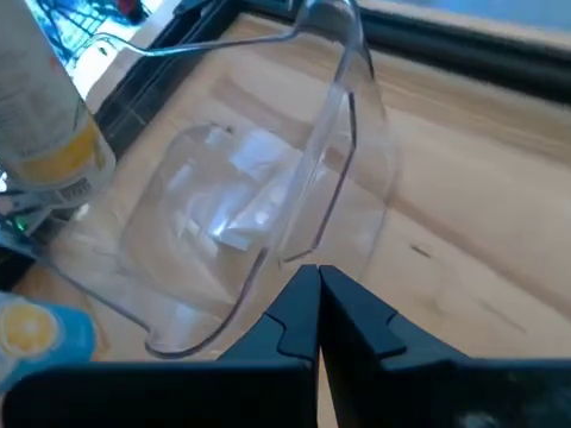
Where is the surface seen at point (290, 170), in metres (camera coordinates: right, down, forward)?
(0.004, -0.032, 0.282)

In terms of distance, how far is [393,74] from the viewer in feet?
0.89

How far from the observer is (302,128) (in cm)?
29.4

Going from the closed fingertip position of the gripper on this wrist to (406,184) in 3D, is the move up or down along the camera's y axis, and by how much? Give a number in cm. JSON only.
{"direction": "up", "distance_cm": 3.6}

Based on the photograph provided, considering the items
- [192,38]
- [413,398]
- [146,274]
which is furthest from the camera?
[192,38]

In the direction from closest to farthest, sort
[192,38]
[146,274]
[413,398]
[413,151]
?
1. [413,398]
2. [413,151]
3. [146,274]
4. [192,38]

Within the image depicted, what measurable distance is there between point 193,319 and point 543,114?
0.817 ft

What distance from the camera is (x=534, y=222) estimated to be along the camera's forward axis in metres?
0.19

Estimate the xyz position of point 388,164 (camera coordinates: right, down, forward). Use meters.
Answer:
(0.065, -0.031, 0.243)

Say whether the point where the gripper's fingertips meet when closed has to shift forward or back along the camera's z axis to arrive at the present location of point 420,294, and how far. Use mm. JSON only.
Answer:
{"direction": "forward", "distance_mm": 92}

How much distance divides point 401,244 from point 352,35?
0.561ft

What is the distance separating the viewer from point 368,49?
0.958ft

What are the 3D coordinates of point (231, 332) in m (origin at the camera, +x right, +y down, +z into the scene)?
(-0.035, 0.077, 0.250)

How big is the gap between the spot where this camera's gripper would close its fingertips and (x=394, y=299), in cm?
11.2

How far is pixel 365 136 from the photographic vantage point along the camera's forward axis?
0.857 feet

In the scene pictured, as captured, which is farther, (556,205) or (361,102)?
(361,102)

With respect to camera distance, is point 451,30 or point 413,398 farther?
point 451,30

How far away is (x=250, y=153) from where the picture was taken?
312 mm

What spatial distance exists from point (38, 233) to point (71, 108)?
257 millimetres

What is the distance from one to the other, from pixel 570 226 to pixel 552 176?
0.091ft

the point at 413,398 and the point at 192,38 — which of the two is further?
the point at 192,38

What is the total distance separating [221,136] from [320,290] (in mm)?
275

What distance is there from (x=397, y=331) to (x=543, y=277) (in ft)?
0.49

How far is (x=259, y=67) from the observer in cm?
35.4

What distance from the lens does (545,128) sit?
0.20 meters

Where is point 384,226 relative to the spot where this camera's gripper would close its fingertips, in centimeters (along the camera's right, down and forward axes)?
(4.7, -1.2, 11.8)

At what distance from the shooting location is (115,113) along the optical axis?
42.4 cm
